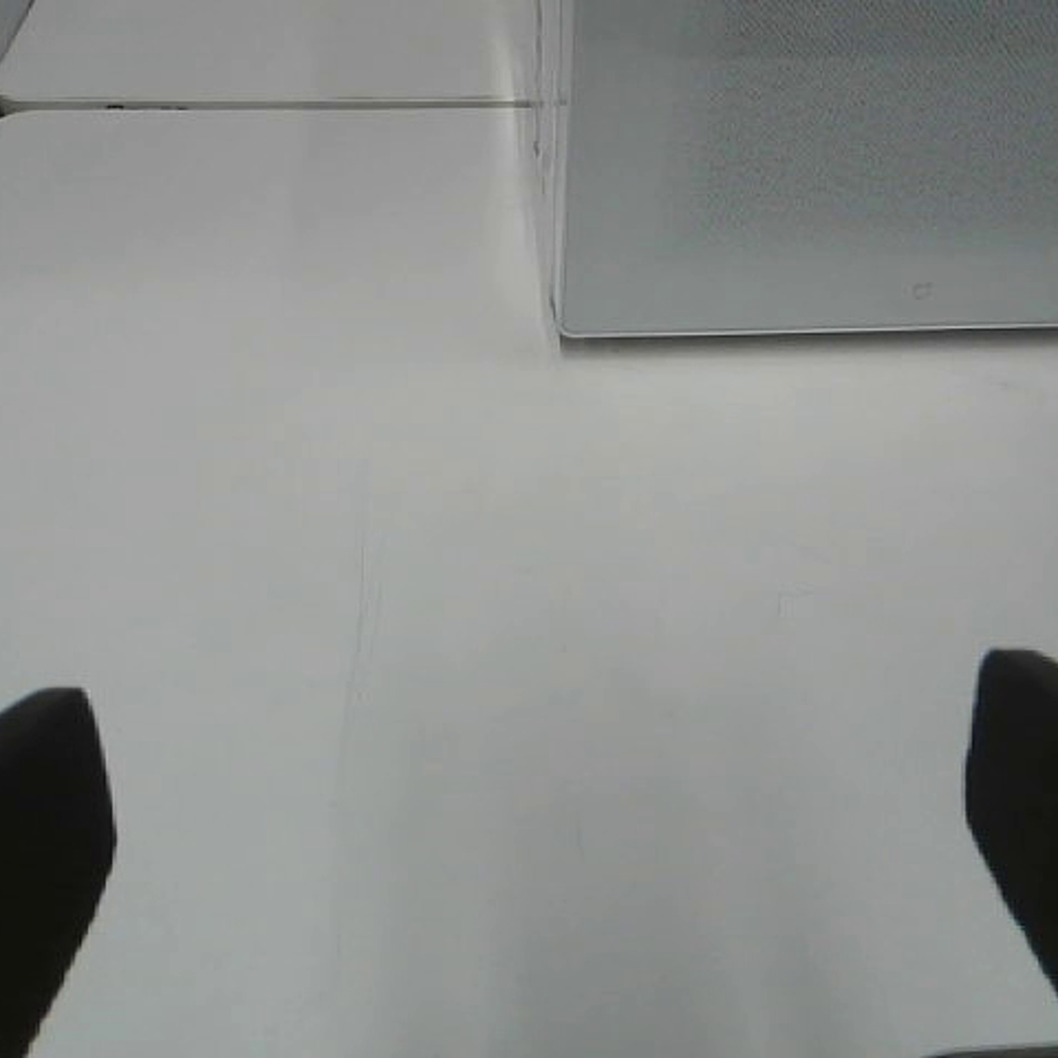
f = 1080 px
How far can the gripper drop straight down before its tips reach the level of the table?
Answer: I'd estimate 0.261 m.
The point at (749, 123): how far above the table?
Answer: It's 0.128 m up.
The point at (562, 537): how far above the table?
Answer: It's 0.000 m up.
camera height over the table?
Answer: The camera is at 0.373 m.
